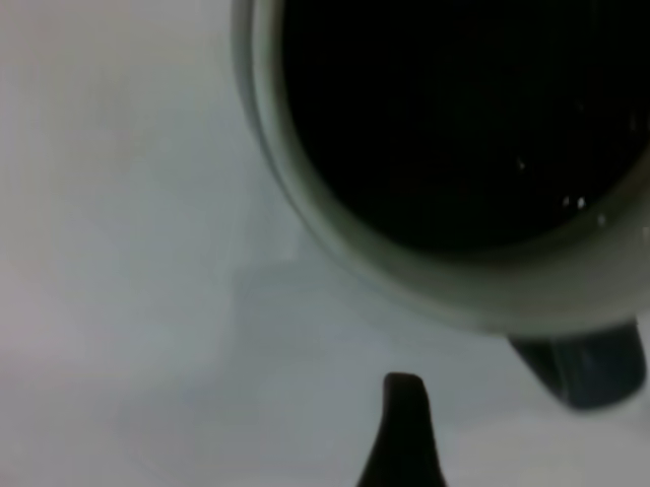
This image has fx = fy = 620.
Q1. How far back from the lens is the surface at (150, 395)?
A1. Depth: 21.7 cm.

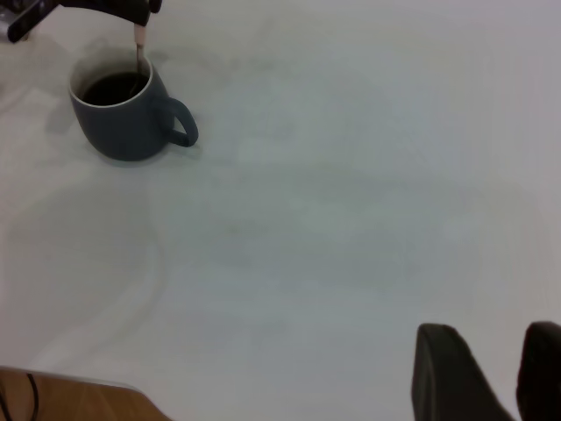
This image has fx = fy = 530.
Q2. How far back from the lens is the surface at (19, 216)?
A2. Depth: 54.8 cm.

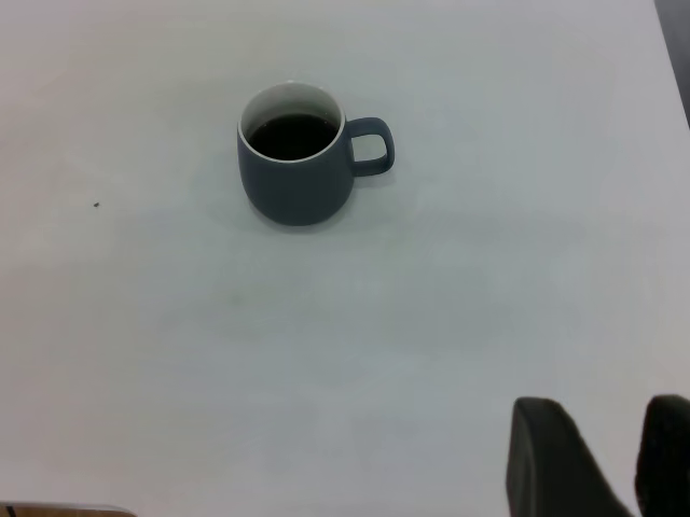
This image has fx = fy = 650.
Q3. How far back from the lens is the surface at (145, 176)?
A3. Depth: 58.8 cm.

